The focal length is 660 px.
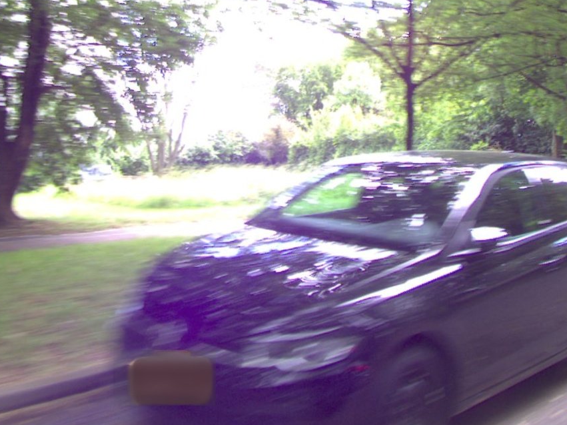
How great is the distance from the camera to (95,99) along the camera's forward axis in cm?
1446

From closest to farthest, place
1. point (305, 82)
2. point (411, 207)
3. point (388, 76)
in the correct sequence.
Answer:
point (411, 207)
point (388, 76)
point (305, 82)

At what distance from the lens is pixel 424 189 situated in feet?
16.2

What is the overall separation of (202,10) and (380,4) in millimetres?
3313

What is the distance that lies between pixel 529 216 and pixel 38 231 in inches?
395

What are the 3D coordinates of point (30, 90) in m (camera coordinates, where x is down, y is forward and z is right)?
(-2.40, 13.09, -5.20)

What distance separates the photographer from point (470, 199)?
3.48 m

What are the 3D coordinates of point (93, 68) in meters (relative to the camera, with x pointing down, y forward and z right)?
(-2.95, 13.75, -4.08)

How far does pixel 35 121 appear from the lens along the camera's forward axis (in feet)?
46.2

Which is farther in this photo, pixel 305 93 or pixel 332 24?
pixel 305 93

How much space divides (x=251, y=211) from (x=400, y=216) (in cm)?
122

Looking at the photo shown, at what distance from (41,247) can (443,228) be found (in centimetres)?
631

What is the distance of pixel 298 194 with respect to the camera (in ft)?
14.8

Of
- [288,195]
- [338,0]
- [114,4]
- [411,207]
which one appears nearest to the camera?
[288,195]

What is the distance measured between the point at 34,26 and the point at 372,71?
691cm

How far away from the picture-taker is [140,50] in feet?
44.7

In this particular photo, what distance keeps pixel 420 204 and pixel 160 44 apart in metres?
9.88

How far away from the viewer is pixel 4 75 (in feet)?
42.1

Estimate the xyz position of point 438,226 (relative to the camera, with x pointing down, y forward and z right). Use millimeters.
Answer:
(105, 5612, 1266)

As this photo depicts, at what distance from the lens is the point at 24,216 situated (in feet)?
44.7

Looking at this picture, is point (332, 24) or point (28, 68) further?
point (28, 68)

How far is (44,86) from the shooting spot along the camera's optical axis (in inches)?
512

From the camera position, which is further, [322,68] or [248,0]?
[322,68]
